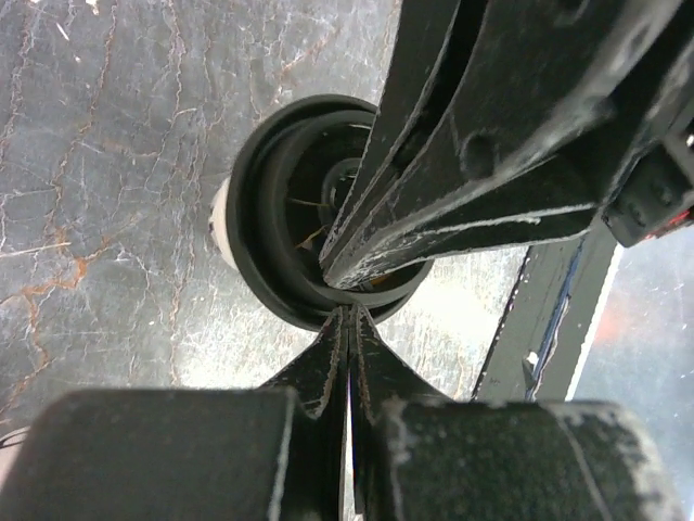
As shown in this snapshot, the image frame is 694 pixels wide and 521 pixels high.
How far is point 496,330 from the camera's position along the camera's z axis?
366 millimetres

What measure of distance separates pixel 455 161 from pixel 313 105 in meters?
0.085

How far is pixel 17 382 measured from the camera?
0.205 meters

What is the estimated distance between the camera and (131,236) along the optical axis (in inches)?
8.88

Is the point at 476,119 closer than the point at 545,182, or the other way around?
the point at 476,119

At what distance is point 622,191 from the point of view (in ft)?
0.317

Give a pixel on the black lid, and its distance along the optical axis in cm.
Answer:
(266,218), 13.9 cm

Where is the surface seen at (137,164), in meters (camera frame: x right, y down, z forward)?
(-0.115, -0.052, 0.225)

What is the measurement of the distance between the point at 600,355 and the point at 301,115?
42.6 centimetres

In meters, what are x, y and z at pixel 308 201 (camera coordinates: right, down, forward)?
(-0.015, -0.020, 0.143)

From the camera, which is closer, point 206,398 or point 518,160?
point 206,398

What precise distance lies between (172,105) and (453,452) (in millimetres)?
248

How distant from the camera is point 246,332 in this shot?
0.850ft

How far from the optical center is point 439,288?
13.04 inches

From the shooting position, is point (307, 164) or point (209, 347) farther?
point (209, 347)

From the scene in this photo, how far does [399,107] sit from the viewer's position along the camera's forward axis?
9.1cm

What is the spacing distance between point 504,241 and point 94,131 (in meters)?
0.207

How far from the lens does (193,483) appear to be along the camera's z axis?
3.0 centimetres
